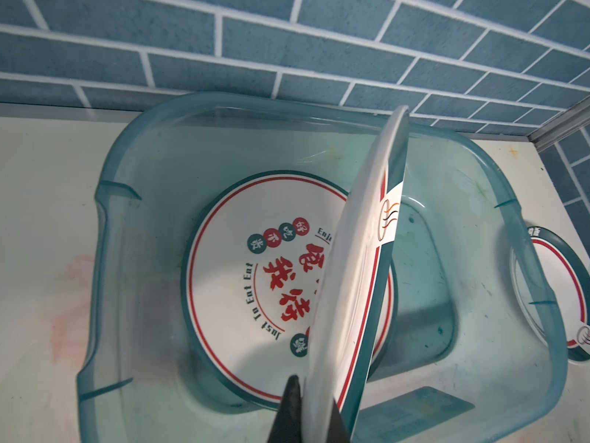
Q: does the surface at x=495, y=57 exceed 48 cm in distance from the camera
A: no
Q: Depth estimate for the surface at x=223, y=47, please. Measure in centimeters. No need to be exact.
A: Maybe 24 cm.
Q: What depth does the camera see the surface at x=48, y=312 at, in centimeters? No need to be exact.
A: Close to 19 cm.
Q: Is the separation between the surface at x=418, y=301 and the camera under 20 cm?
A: no
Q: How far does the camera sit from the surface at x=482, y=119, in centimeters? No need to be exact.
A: The surface at x=482, y=119 sits about 43 cm away.
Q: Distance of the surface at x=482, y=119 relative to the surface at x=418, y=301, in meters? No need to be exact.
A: Around 0.35 m, point to point.
